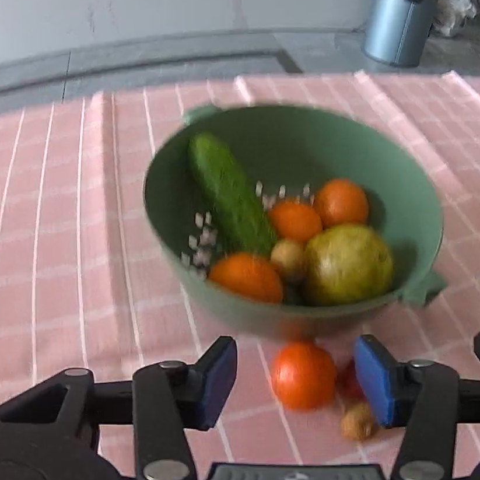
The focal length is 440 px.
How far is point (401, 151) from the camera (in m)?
0.315
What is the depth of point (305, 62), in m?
1.447
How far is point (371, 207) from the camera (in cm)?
35.0
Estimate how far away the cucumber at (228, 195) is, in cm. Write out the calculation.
Actual size ≈ 3.0 cm
Edge pixels: (210, 204), (250, 186)
Size in pixels = √((250 - 210)² + (204 - 186)²) = 44 px
Distance from the camera = focal length · actual size / size in pixels = 440 · 3.0 / 44 = 30.0 cm
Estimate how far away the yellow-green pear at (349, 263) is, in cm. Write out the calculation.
Actual size ≈ 5.6 cm
Edge pixels: (306, 268), (394, 258)
Size in pixels = √((394 - 306)² + (268 - 258)²) = 89 px
Distance from the camera = focal length · actual size / size in pixels = 440 · 5.6 / 89 = 27.7 cm
